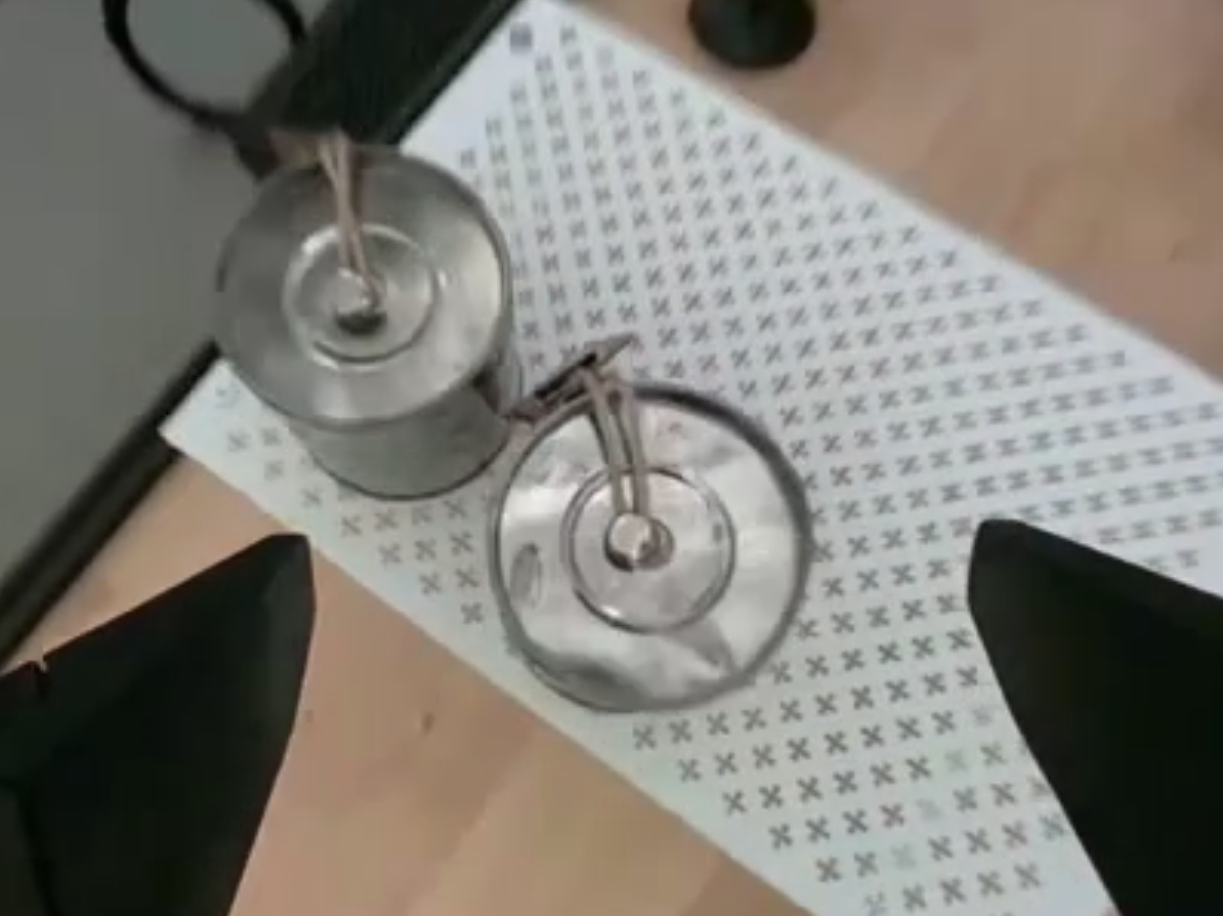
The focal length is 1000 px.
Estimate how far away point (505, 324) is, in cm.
24.3
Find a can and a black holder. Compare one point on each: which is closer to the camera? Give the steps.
Can: pixel (367, 299), depth ≈ 24.2 cm
Black holder: pixel (751, 13), depth ≈ 54.0 cm
Compare the depths: 24.2 < 54.0
Closer to the camera: can
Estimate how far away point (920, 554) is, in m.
0.31
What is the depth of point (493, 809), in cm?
42.1
